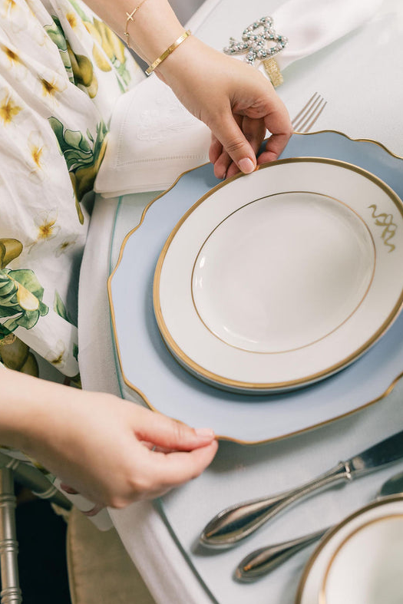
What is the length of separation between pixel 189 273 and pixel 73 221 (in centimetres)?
20

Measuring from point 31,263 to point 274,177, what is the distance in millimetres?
274

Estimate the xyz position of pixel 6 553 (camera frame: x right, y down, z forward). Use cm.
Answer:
(-17, 22, 56)

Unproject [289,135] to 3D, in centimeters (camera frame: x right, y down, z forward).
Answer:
(8, -15, 56)

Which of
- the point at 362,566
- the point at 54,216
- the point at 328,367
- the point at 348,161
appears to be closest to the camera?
the point at 362,566

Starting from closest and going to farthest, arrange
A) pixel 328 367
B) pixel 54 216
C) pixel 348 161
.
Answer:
pixel 328 367 → pixel 348 161 → pixel 54 216

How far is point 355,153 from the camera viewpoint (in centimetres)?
52

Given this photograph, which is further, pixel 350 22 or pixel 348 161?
pixel 350 22

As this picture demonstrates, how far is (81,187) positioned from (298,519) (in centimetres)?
44

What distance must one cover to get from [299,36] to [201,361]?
1.31ft

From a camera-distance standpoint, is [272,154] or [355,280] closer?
[355,280]

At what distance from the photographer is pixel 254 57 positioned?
0.65 meters

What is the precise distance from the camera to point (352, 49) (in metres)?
0.66

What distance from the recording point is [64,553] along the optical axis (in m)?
1.20

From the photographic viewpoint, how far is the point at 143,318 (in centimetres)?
51

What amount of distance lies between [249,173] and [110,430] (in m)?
0.26

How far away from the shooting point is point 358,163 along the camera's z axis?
520mm

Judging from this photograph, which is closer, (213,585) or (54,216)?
(213,585)

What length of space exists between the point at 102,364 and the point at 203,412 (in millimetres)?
123

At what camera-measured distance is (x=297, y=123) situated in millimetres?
612

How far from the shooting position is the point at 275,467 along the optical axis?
0.43 meters

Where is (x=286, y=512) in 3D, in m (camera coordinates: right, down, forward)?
(0.05, 0.13, 0.41)

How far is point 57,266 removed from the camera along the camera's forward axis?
0.68 metres
